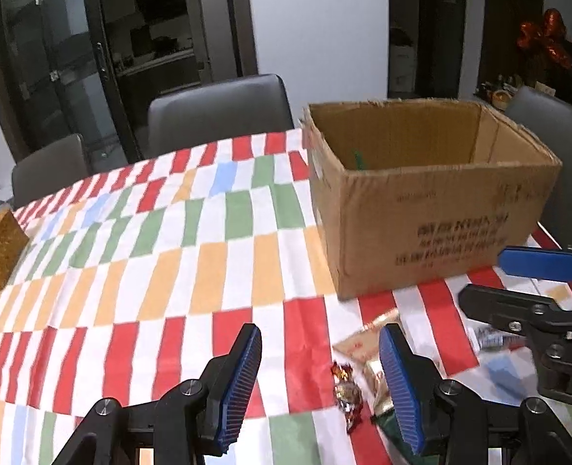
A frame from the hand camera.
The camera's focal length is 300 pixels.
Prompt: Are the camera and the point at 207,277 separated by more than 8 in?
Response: yes

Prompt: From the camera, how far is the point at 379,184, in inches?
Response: 7.7 in

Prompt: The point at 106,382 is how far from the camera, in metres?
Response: 0.249 m

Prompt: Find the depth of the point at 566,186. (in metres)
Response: 0.486 m

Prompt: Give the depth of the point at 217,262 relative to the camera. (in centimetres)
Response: 35.8 cm

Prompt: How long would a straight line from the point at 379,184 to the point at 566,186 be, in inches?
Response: 26.6 in

